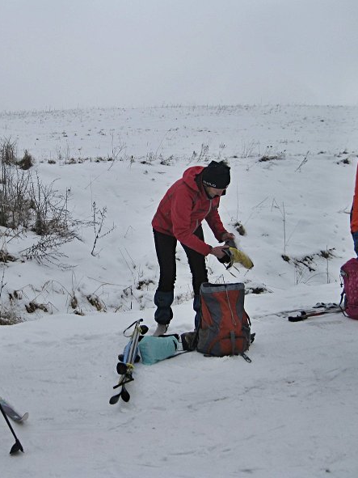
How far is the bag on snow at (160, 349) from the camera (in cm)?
412.9
